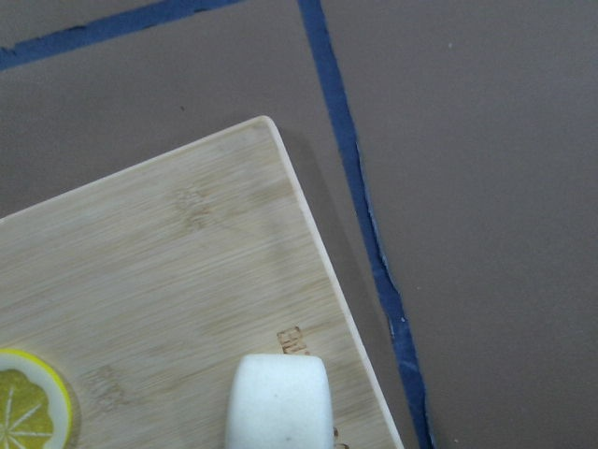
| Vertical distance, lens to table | 19.1 cm |
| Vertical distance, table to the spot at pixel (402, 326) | 0.0 cm |
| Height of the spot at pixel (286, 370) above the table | 3.2 cm |
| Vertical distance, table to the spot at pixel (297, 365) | 3.0 cm |
